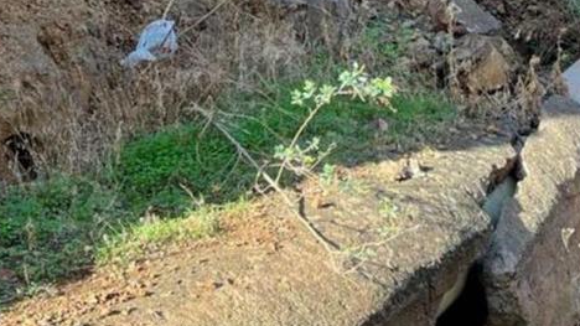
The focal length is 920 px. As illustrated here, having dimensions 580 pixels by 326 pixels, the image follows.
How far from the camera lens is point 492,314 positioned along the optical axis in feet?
11.3

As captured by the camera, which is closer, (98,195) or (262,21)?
(98,195)

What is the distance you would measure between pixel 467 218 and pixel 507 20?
3134mm

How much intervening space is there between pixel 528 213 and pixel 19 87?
2159 mm

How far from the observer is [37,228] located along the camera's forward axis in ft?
10.3

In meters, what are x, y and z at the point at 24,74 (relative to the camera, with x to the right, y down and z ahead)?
(-1.12, -0.37, 3.97)

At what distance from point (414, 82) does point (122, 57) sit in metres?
1.44

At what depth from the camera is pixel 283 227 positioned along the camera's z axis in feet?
10.3

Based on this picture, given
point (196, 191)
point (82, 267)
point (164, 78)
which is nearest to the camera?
point (82, 267)

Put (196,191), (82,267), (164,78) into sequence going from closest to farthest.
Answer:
(82,267) → (196,191) → (164,78)

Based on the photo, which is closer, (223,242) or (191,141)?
(223,242)

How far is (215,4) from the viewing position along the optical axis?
16.3 feet

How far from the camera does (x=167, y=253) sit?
300 centimetres

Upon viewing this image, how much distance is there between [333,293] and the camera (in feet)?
9.07

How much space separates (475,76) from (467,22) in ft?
3.60

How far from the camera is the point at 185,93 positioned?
4.21 meters

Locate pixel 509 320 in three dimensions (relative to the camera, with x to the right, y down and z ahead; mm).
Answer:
(822, 588, 3436)

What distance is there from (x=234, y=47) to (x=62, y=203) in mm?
1479

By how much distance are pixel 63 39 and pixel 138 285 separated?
181cm

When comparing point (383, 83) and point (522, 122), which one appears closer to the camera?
point (383, 83)

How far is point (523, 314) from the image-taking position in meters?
3.42

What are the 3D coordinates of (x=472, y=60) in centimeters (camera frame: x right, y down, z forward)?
(94, -53, 467)

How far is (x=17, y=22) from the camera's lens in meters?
4.02
